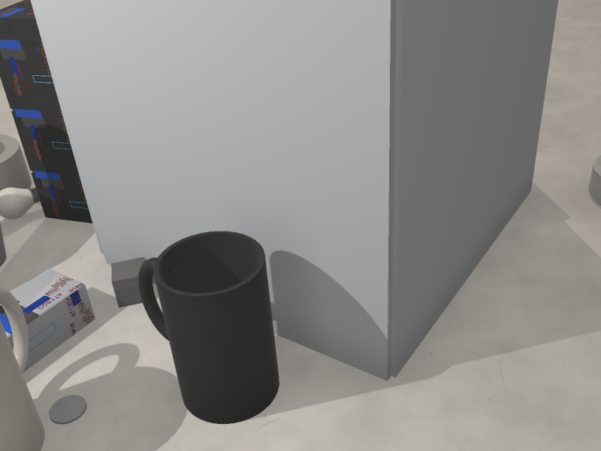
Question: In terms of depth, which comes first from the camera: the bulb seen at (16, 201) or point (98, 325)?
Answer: Point (98, 325) is nearer.

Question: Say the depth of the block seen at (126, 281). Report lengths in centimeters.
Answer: It's 53.3 centimetres away.

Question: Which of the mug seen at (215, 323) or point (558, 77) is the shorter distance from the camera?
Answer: The closer one is the mug seen at (215, 323).

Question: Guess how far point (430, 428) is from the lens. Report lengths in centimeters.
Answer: Looks like 41.8 centimetres.

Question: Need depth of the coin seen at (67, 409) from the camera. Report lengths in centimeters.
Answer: I'd estimate 44.9 centimetres.

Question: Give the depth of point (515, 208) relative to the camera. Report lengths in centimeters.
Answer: It's about 62.5 centimetres away.

